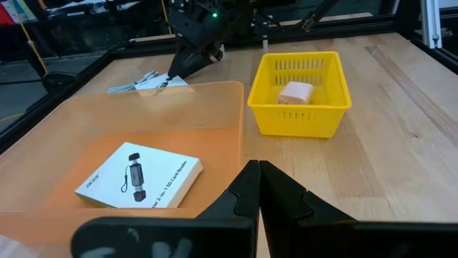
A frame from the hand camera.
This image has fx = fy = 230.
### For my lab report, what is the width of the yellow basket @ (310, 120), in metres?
Probably around 0.112 metres.

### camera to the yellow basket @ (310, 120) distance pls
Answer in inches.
Estimated at 10.6 inches.

